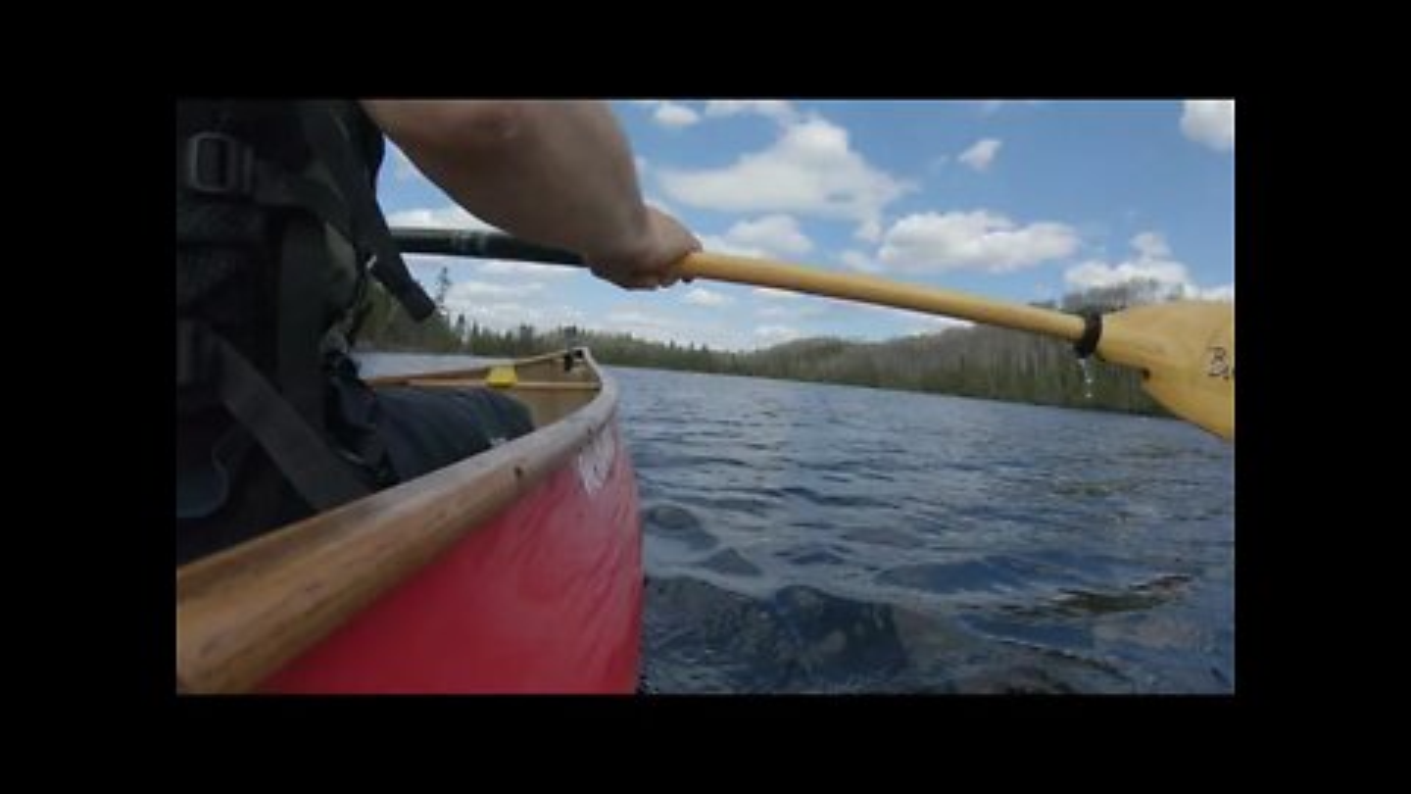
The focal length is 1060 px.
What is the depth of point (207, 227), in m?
1.218
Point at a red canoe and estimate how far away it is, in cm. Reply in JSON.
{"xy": [442, 569], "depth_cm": 133.4}
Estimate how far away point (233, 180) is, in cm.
122.0
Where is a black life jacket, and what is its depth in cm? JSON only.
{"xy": [271, 301], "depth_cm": 125.9}
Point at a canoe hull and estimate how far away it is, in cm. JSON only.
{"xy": [507, 601], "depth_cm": 152.0}
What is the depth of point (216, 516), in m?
1.257
